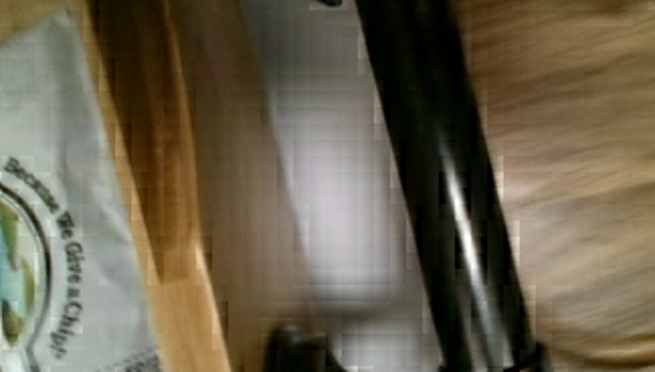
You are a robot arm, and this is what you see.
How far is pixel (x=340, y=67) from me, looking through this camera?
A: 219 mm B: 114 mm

A

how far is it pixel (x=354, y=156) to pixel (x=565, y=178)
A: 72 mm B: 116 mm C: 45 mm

A

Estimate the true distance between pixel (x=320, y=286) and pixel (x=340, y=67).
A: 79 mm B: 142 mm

A

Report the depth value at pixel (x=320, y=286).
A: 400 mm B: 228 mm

B

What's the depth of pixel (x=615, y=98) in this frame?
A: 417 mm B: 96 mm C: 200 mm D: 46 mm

C

